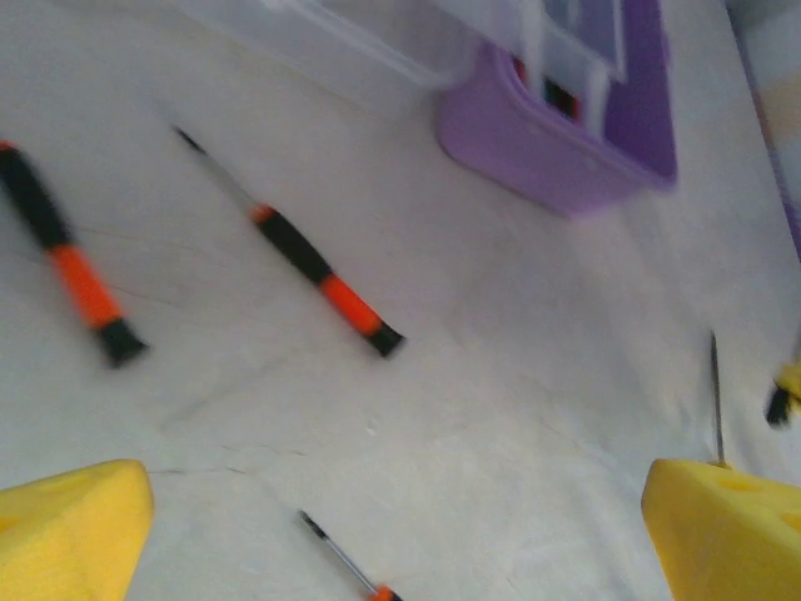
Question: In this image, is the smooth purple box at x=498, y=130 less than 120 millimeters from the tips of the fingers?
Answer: No.

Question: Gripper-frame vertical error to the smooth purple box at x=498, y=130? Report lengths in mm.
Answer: Up by 37 millimeters.

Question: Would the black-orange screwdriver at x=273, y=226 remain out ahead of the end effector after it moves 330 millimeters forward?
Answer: No.

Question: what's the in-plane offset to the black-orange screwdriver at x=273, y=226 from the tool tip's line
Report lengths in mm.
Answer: Left by 56 millimeters, up by 4 millimeters.

